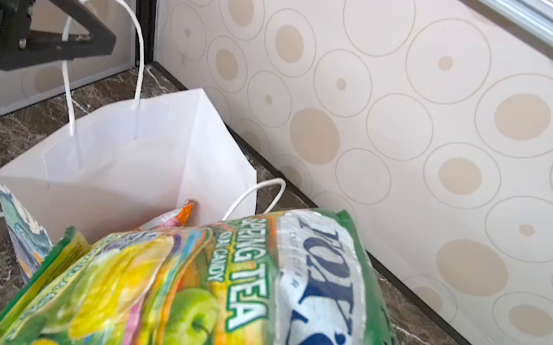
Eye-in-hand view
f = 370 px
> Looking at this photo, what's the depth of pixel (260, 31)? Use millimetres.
659 millimeters.
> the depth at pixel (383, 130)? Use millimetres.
601 millimeters.
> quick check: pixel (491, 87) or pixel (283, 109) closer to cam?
Pixel (491, 87).
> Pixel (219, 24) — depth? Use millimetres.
708 millimeters.
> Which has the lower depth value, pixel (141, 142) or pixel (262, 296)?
Pixel (262, 296).
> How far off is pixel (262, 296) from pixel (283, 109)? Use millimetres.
625 millimeters.
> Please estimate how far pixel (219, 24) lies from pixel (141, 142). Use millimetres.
408 millimeters.
